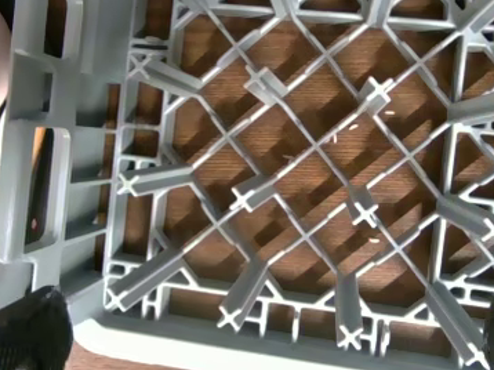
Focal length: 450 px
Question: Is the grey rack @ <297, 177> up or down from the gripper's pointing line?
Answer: Down

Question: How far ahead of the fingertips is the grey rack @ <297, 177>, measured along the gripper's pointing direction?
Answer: 17.9 centimetres

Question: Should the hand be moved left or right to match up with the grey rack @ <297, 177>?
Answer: Right

